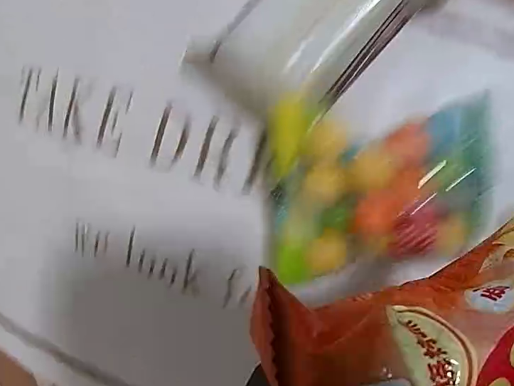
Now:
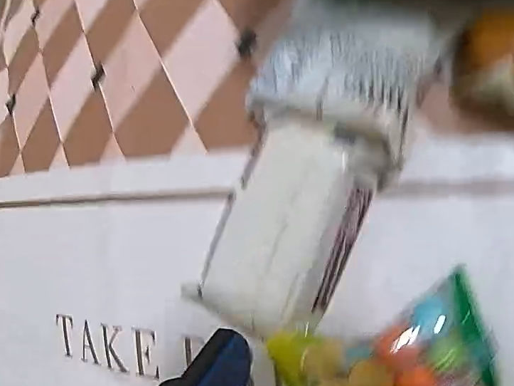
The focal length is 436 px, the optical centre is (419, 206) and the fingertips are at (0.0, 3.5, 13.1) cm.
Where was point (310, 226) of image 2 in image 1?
[352, 18]
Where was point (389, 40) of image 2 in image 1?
out of view
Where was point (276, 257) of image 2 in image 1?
[309, 35]
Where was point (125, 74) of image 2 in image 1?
out of view
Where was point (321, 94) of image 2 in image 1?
out of view
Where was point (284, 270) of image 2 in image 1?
[314, 48]
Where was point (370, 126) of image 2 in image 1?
out of view
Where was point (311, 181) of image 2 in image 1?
out of view
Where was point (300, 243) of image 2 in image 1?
[338, 30]
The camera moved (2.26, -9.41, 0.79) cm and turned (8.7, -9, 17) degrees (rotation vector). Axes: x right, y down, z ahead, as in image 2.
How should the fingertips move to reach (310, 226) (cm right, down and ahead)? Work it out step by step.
In image 1: (352, 18)
Lens distortion: too large to triangulate
Depth: about 19.0 cm
Right of the camera: about -4.9 cm
Down from the camera: about 0.9 cm
From the fingertips = (right, down, depth) - fingertips = (-4.9, 0.9, 19.0) - (0.0, 3.5, 13.1) = (-4.9, -2.6, 5.9) cm
If I closed now, would that point be between the fingertips? no
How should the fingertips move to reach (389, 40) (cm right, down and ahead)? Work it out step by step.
In image 1: out of view, so can't triangulate
Depth: about 21.4 cm
Right of the camera: about -1.6 cm
Down from the camera: about -8.6 cm
From the fingertips = (right, down, depth) - fingertips = (-1.6, -8.6, 21.4) - (0.0, 3.5, 13.1) = (-1.6, -12.1, 8.3) cm
If I closed now, would that point be between the fingertips? no
